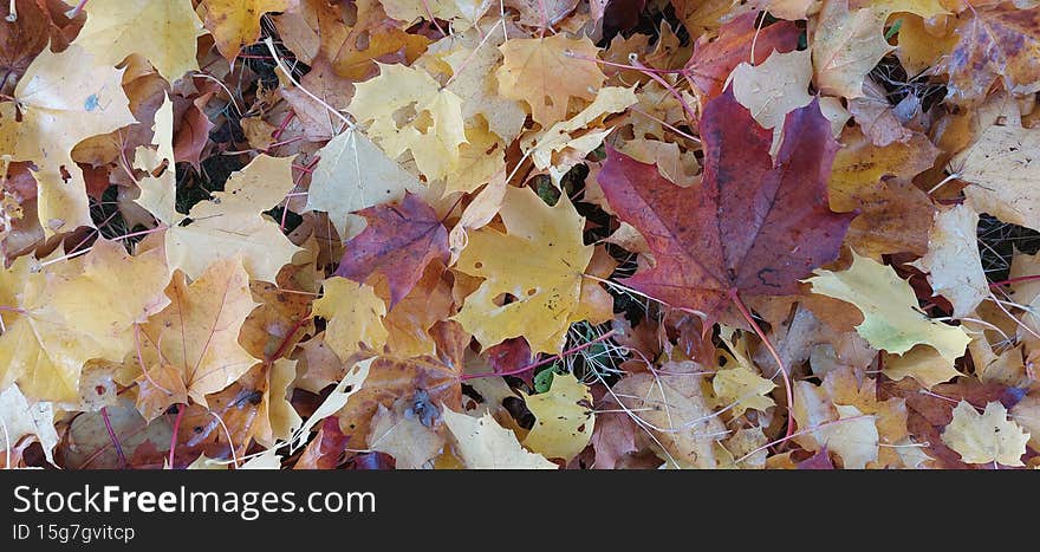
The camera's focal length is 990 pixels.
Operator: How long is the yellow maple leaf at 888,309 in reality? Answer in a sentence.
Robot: The longest measurement of the yellow maple leaf at 888,309 is around 10 centimeters.
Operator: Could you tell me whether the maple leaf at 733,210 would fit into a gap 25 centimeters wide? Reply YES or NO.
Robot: YES
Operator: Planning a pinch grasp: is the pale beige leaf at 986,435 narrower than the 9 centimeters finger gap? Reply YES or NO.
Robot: YES
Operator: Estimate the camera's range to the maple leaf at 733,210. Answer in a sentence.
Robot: In this image, the depth of the maple leaf at 733,210 is roughly 59 centimeters.
